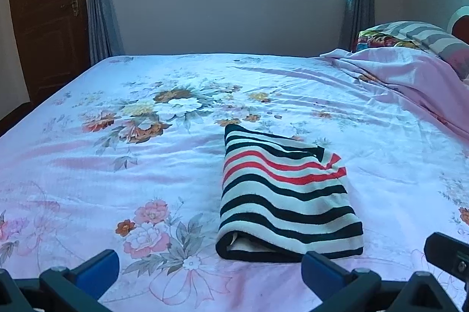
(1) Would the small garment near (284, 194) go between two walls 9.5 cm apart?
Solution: No
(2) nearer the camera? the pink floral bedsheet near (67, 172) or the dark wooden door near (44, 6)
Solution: The pink floral bedsheet
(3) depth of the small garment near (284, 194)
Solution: 40.7 cm
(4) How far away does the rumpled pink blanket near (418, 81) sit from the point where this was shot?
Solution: 70.9 cm
